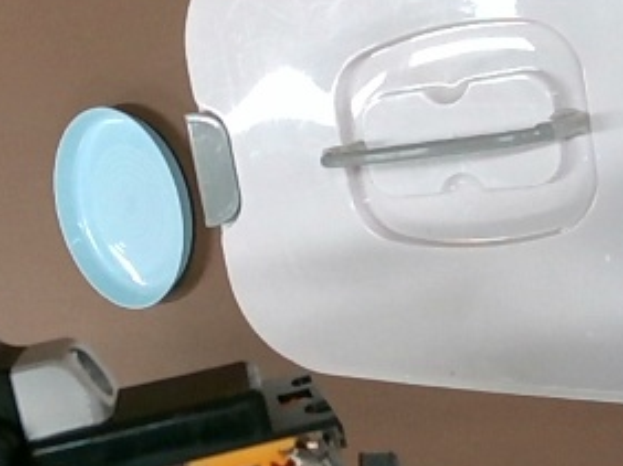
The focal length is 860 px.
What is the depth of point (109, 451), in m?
0.139
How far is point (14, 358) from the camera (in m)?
0.146
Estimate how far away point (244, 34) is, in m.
0.446
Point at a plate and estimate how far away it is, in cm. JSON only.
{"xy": [118, 182], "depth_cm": 77.0}
